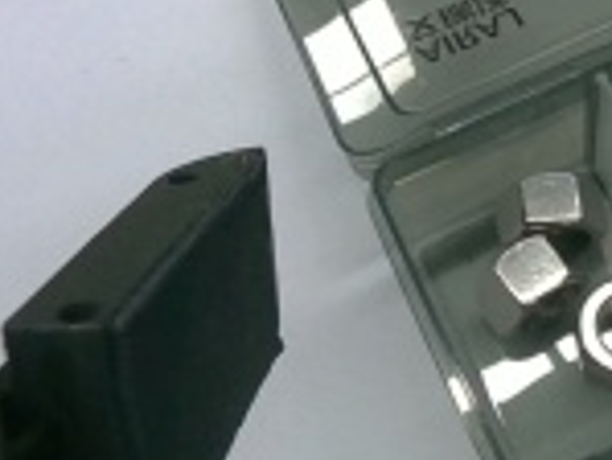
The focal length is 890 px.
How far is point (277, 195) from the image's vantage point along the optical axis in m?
0.225

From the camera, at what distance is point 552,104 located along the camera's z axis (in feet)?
0.589

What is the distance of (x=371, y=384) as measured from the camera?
0.653 ft

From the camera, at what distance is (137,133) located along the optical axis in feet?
0.797

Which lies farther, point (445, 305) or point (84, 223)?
point (84, 223)

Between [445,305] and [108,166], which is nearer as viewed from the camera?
[445,305]

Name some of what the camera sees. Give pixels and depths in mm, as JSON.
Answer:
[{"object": "nuts", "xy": [531, 277], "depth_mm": 178}]

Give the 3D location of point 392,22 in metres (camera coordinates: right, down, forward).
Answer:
(0.022, -0.054, 0.231)

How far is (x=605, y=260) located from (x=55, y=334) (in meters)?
0.148

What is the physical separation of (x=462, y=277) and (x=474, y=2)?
76 mm

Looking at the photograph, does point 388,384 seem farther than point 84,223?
No

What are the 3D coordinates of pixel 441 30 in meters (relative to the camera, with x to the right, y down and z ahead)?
(0.035, -0.051, 0.226)

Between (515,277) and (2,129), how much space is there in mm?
146

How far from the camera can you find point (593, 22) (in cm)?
21.7

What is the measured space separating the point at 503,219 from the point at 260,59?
8.7 centimetres

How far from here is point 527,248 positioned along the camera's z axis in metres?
0.180

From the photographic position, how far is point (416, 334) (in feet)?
0.658

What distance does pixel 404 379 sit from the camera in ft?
0.648
